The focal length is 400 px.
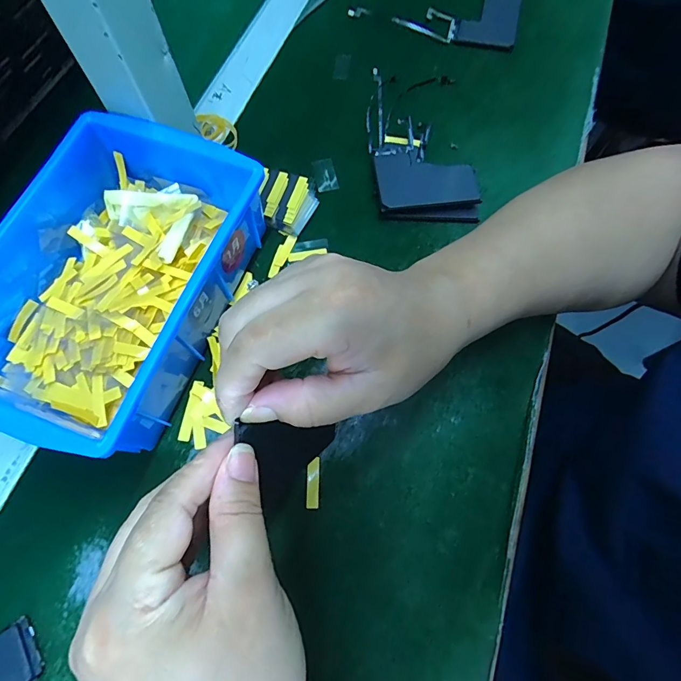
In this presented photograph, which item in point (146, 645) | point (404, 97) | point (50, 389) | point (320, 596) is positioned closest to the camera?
point (146, 645)

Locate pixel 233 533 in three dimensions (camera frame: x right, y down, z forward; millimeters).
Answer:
(-38, 69, 145)

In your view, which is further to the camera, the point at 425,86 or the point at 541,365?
the point at 425,86

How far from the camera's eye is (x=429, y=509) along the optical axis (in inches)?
9.55

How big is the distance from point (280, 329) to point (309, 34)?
403 mm

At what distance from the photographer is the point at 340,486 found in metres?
0.248

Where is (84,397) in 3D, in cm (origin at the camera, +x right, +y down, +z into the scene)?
(-15.9, 3.6, 25.1)

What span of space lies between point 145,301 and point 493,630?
11.07 inches

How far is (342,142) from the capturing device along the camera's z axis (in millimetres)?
341

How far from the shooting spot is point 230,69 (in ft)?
1.293

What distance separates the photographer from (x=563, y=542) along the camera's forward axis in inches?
9.67

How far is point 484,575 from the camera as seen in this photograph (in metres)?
0.228

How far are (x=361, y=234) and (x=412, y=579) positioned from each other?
237 millimetres

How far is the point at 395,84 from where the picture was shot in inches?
14.43

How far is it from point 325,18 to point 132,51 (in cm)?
26.9

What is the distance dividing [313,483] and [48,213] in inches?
9.76

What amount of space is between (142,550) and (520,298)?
19.5cm

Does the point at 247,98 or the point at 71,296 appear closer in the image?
the point at 71,296

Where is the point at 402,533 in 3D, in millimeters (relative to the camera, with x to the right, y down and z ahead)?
(36, 114, 238)

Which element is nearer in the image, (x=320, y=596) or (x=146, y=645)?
(x=146, y=645)

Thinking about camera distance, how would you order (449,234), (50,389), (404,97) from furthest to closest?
(404,97) > (449,234) > (50,389)

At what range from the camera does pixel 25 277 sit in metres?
0.271

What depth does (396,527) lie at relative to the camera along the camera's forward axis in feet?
0.784
